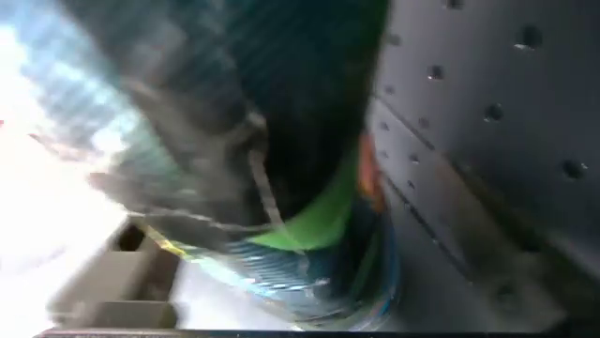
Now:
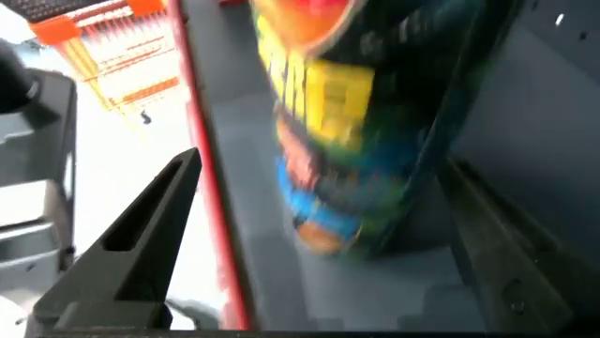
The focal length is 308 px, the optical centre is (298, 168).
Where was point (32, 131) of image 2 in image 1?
out of view
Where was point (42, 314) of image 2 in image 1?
on the gripper
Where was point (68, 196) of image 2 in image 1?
out of view
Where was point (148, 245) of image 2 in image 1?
on the gripper
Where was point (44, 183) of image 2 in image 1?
out of view
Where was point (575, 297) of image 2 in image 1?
on the gripper
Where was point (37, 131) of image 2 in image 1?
out of view
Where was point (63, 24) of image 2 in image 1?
out of view
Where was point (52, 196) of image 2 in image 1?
out of view
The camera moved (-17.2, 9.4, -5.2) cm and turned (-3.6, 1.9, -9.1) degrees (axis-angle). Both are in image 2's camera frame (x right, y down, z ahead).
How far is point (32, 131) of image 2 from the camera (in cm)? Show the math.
In image 1: out of view, so can't triangulate
Estimated depth ≈ 38.5 cm
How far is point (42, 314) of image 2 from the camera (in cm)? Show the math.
In image 1: it moves with the camera, so can't triangulate
Estimated depth ≈ 6.1 cm
